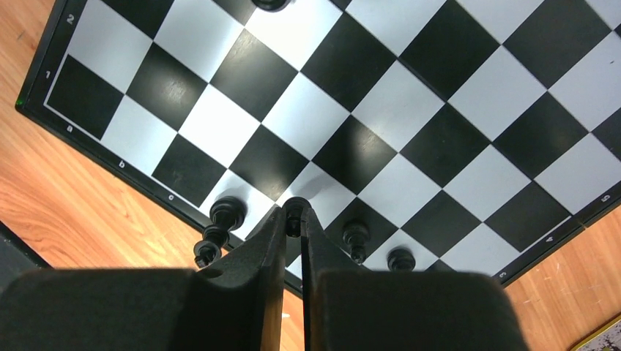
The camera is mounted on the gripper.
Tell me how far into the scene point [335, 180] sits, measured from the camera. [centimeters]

16.7

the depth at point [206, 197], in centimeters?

17.6

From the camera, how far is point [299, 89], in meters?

0.151

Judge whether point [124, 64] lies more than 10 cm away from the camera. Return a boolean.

True

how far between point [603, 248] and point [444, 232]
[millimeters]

105

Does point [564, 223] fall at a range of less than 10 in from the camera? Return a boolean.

True

